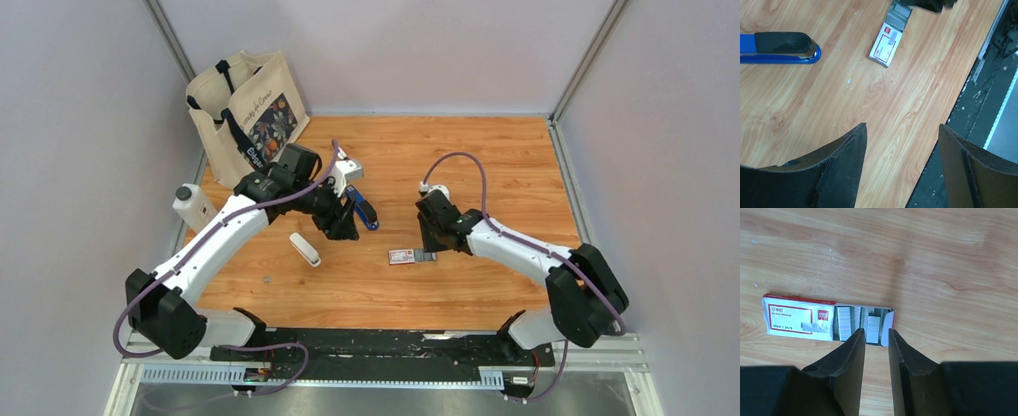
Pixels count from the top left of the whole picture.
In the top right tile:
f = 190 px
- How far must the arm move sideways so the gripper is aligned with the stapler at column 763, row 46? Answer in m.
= 0.171 left
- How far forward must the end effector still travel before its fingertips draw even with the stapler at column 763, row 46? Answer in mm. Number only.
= 119
